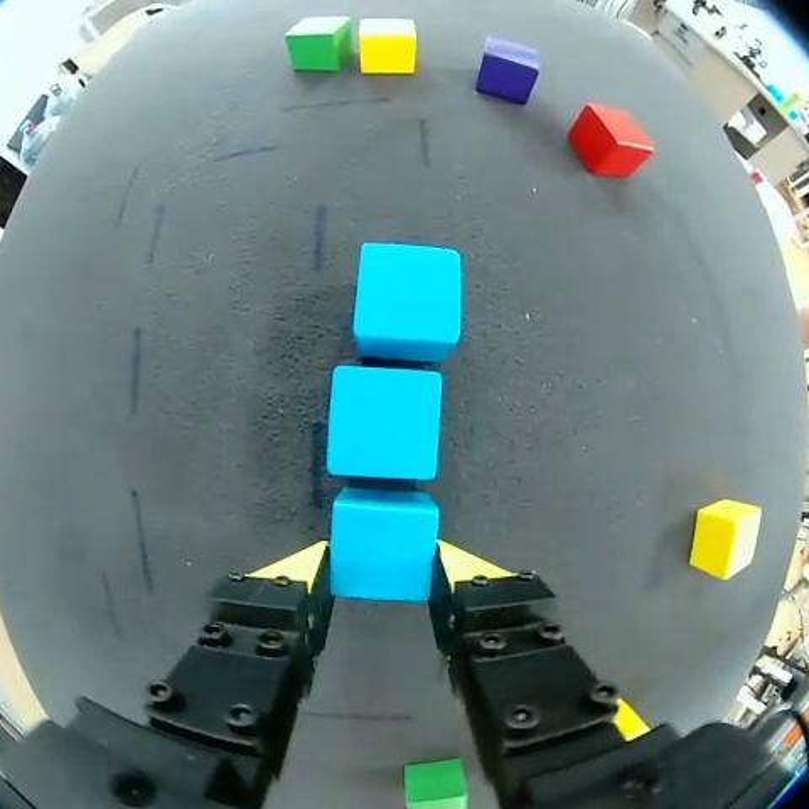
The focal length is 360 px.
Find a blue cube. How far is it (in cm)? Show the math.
Position in the image: (407, 319)
Opposite edges: (355, 298), (461, 307)
Span in the image = sqrt((461 - 355)^2 + (307 - 298)^2) = 106 px
Real span: about 3.0 cm
Distance = focal length * real span / span in the image = 360 * 3.0 / 106 = 10.2 cm
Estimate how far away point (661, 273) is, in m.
0.127
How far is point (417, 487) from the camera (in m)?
0.123
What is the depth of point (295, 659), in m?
0.061
